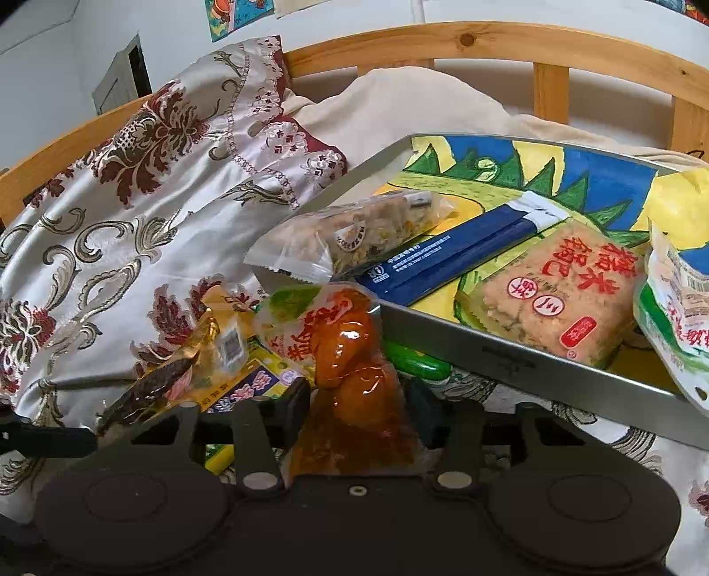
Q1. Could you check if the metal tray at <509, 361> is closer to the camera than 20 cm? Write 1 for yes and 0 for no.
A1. 1

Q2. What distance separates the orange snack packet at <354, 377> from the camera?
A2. It's about 13.5 cm away.

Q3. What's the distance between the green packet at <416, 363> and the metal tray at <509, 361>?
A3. Looks like 5.2 cm.

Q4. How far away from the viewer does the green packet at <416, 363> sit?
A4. About 16.7 cm.

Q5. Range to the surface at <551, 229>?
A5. 21.0 cm, roughly.

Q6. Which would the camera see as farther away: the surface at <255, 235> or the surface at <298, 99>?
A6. The surface at <298, 99> is further away.

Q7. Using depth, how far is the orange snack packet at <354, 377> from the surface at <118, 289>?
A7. Best guess: 20.1 cm.

